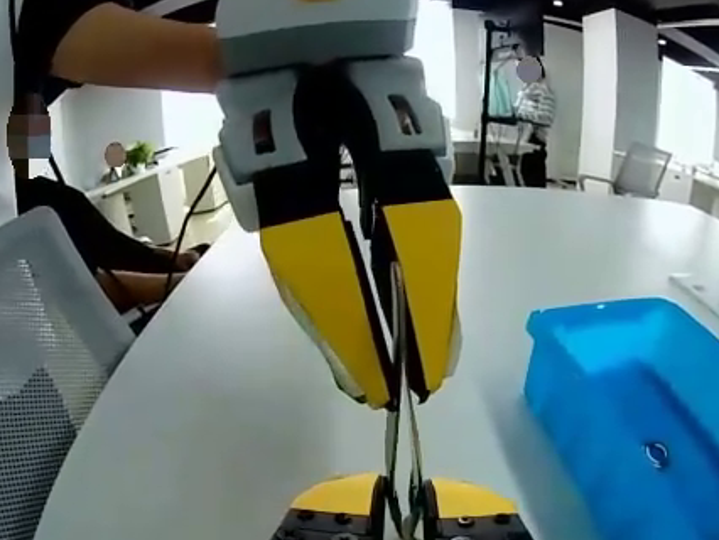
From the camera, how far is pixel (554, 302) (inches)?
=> 10.8 in
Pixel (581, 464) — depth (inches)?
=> 4.7 in
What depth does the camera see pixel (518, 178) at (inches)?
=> 86.0 in
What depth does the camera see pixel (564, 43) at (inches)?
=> 129.7 in
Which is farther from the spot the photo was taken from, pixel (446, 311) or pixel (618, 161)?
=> Pixel (618, 161)
